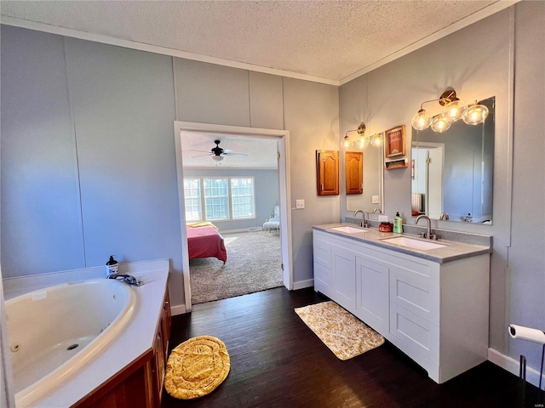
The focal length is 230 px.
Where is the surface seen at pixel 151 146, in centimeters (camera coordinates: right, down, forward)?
(-124, -59, 235)

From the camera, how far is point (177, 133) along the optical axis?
241 centimetres

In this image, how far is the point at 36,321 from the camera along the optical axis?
179 centimetres

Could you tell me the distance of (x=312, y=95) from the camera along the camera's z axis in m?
3.05

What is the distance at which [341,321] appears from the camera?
233 cm

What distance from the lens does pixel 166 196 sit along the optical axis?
2430 millimetres

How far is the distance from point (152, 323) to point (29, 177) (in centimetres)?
173

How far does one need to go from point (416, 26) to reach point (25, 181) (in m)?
3.67

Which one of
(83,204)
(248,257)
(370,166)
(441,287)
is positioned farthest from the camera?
(248,257)

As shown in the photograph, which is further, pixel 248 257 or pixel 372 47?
pixel 248 257

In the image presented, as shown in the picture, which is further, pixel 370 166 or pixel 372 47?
pixel 370 166

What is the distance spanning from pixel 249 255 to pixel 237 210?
3.26 metres

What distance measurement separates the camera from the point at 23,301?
5.79ft

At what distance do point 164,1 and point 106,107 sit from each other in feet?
3.54

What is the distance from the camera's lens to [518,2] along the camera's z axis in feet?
5.27

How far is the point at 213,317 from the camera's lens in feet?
8.13

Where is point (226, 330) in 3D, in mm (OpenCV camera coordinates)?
(-454, 1237, 2246)

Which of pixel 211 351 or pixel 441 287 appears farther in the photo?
pixel 211 351

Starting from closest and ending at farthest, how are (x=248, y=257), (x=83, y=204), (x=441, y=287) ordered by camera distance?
(x=441, y=287) → (x=83, y=204) → (x=248, y=257)

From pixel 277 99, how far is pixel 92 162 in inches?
82.4

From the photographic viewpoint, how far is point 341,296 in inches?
99.0

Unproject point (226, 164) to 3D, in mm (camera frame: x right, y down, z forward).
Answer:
(-1420, -1234, 7156)

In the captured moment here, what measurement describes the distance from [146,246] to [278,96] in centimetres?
231
